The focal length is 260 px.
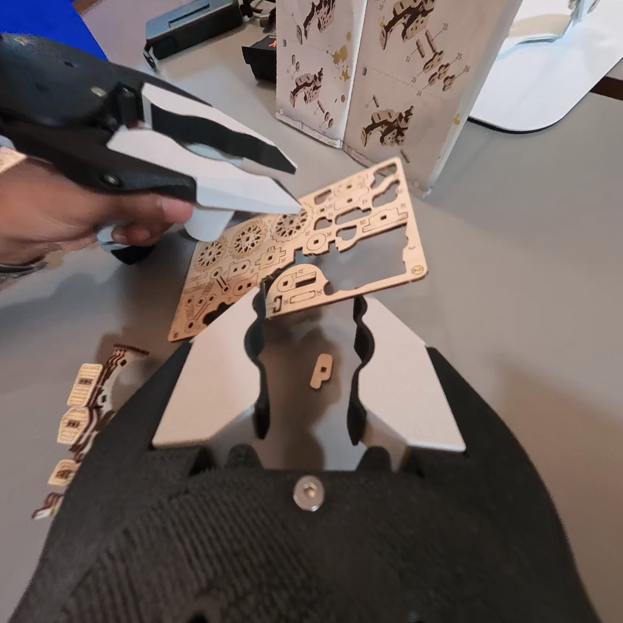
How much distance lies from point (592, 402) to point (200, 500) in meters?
0.177

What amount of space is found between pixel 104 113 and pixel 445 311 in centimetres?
21.3

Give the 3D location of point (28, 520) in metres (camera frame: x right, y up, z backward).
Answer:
(-0.179, -0.132, -0.167)

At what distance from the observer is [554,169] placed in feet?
0.586

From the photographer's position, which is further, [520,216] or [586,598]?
[520,216]

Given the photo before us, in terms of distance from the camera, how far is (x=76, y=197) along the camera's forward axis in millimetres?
146

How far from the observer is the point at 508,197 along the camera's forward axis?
7.01 inches

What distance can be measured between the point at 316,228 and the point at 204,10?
39.5 centimetres

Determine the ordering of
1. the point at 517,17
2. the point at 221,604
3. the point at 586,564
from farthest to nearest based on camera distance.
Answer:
the point at 517,17 → the point at 586,564 → the point at 221,604

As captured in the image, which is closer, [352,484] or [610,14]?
[352,484]

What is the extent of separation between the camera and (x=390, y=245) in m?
0.184

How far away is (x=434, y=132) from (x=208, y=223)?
5.97 inches

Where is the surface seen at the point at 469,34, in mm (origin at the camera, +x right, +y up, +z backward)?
(76, 134, -126)

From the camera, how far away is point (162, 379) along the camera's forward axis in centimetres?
7.8

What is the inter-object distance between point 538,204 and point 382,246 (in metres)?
0.102

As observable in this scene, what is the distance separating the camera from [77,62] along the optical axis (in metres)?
0.137

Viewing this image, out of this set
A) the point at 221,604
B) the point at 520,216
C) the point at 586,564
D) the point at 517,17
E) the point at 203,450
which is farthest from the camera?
the point at 517,17

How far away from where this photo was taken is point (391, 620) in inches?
1.46

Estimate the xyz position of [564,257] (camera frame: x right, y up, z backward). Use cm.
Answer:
(15.1, 3.3, -15.6)

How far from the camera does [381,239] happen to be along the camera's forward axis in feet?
0.615

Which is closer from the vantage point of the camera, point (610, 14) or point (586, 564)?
point (586, 564)

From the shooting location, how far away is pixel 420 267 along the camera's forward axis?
115 mm

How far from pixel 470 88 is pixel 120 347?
9.85 inches
